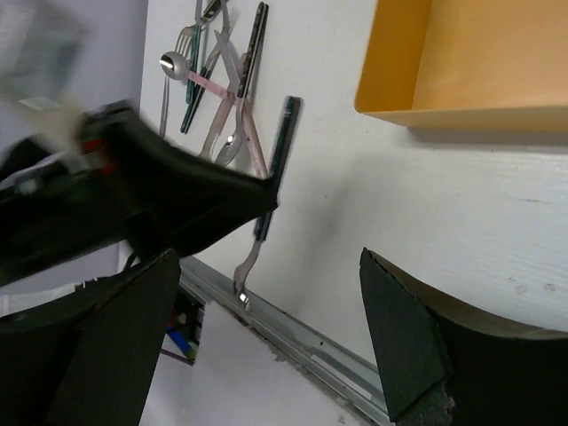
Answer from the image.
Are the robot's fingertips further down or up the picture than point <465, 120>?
The robot's fingertips are further down in the picture.

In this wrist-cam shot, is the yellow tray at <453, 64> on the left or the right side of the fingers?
Right, I think.

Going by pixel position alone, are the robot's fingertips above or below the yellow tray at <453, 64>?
In the picture, the robot's fingertips are below the yellow tray at <453, 64>.

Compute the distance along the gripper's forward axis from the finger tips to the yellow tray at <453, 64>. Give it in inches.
Approx. 6.4 inches.

